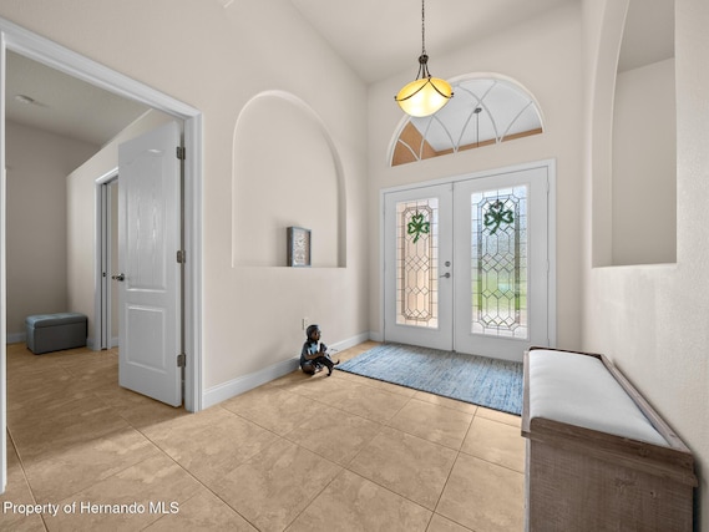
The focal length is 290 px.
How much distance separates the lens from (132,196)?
241 centimetres

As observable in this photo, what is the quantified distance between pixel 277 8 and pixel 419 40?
1589 mm

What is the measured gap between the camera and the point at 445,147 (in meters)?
3.62

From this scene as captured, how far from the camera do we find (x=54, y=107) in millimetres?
3862

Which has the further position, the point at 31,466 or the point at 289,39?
the point at 289,39

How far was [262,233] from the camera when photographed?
107 inches

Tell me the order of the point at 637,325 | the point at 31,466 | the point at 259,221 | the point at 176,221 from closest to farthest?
the point at 637,325
the point at 31,466
the point at 176,221
the point at 259,221

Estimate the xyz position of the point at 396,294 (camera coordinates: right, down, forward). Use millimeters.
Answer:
(565, 379, 3939)

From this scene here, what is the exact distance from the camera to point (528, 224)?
10.1ft

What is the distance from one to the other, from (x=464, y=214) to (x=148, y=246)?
3.14 m

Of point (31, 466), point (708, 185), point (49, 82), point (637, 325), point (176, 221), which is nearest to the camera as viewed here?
point (708, 185)

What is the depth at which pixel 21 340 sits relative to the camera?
420cm

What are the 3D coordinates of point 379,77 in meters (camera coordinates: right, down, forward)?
(0.34, -2.59, 4.03)

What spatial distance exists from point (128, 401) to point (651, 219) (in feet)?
13.7

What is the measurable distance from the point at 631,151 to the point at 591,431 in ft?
7.92

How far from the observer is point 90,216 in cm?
400

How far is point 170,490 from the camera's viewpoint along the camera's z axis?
1.35m

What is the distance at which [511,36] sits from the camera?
125 inches

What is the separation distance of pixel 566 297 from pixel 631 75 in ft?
6.22

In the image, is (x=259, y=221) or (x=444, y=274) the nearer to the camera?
(x=259, y=221)

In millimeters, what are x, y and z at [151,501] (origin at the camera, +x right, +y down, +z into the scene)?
(-896, 1036, 1284)

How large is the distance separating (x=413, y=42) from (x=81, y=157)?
5.51 metres

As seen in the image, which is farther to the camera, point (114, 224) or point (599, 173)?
point (114, 224)
